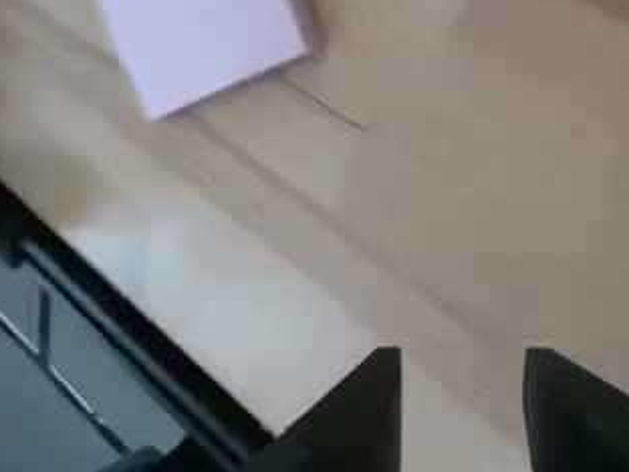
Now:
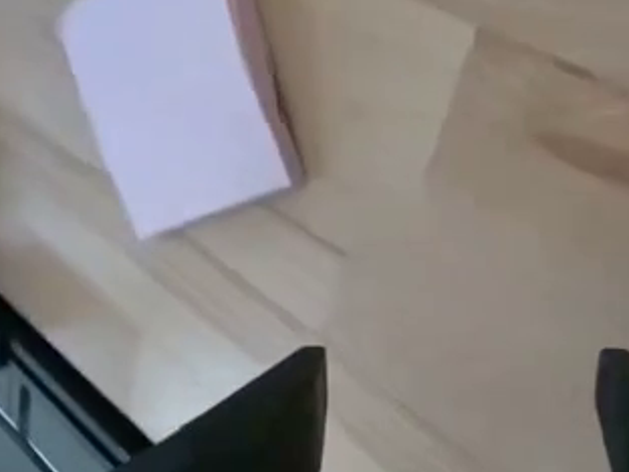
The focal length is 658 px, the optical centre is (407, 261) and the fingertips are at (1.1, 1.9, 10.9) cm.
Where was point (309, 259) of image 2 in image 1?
[325, 135]
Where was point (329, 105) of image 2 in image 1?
out of view
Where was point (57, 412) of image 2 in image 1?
[76, 313]
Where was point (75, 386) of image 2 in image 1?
[92, 285]
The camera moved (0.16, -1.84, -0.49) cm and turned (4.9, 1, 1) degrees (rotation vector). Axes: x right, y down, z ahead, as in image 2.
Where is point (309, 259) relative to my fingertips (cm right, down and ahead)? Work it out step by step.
In image 1: (325, 135)
Lens distortion: small
Without the rotation = (325, 135) rotated by (-4.9, -1, -1) degrees = (313, 194)
Disparity in y = 194 − 259 = -65 px
Pixels from centre = 194 − 261 = -67 px
Depth = (focal length × move down − pixels from centre × move ahead) ÷ disparity = (658 × (-1.84) − (-67) × (-0.49)) ÷ (-65) = (-1210.72 − 32.83) ÷ (-65) = -1243.55 ÷ (-65) = 19.1 cm
Right of the camera = (x − centre x) × depth ÷ focal length = (309 − 407) × 19.1 ÷ 658 = -2.8 cm
Down from the camera = (y − centre y) × depth ÷ focal length = (259 − 261) × 19.1 ÷ 658 = -0.1 cm
From the fingertips = (right, down, depth) − fingertips = (-2.8, -0.1, 19.1) − (1.1, 1.9, 10.9) = (-3.9, -2.0, 8.2) cm
Would the fingertips close on that exact spot? no
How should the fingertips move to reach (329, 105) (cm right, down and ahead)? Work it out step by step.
In image 1: out of view, so can't triangulate
Depth ≈ 17.1 cm
Right of the camera = (x − centre x) × depth ÷ focal length = (329 − 407) × 17.1 ÷ 658 = -2.0 cm
Down from the camera = (y − centre y) × depth ÷ focal length = (105 − 261) × 17.1 ÷ 658 = -4.1 cm
From the fingertips = (right, down, depth) − fingertips = (-2.0, -4.1, 17.1) − (1.1, 1.9, 10.9) = (-3.1, -6.0, 6.2) cm
Would the fingertips close on that exact spot? no
